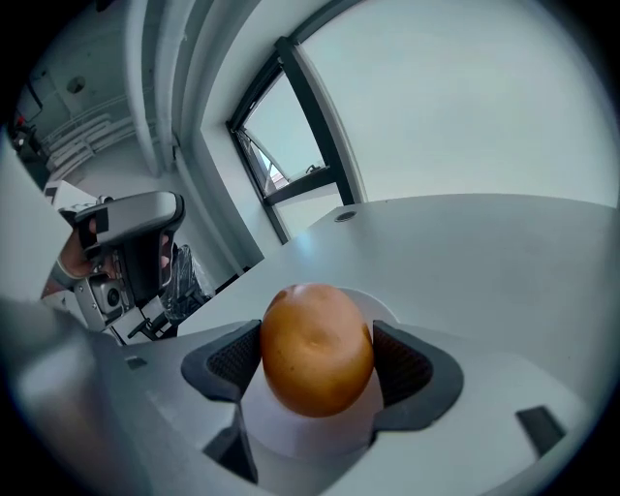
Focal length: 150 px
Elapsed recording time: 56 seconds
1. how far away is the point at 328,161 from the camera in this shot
around 74.4 cm
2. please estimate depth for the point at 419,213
around 26.4 cm
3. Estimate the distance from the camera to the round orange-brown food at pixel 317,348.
around 6.2 cm
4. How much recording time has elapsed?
56 seconds
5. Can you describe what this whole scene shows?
A gripper with dark, textured fingers is positioned around a smooth, rounded orange-brown item over a white dish on a pale table. Behind it are large frosted windows with dark frames, one with an open section. On the left, a hand is holding another device with a camera-like part, and the room extends beyond it.
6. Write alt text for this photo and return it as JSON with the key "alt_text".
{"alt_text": "Wide-angle view of a gripper with dark fingers around a round orange-brown item above a pale table, with a window behind."}
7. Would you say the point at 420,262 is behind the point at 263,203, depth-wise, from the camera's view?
no
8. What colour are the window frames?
Dark grey or black
